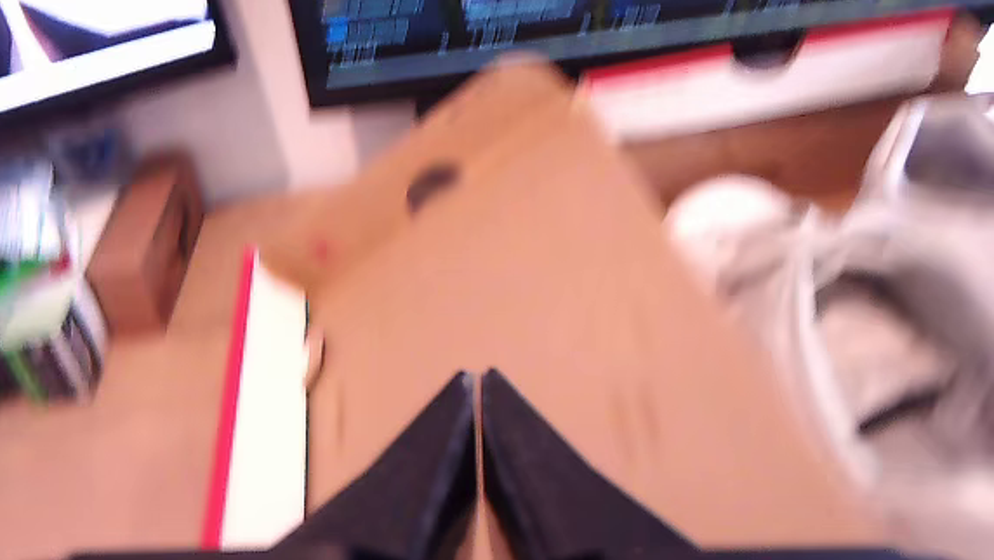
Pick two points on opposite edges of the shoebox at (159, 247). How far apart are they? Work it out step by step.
Real span: about 5.8 cm
Endpoints: (106, 229), (188, 258)
Span in pixels = sqrt((188 - 106)^2 + (258 - 229)^2) = 87 px
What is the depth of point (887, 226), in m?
0.309
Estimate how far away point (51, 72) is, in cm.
45.3
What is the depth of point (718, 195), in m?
0.462
